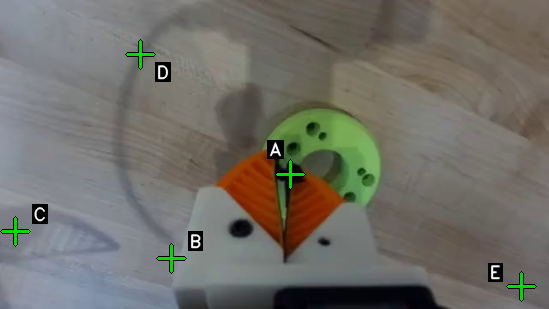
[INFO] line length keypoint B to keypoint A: 14 cm
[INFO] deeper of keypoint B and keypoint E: keypoint E
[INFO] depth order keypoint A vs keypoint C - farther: keypoint C
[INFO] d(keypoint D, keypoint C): 17 cm
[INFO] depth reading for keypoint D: 20 cm
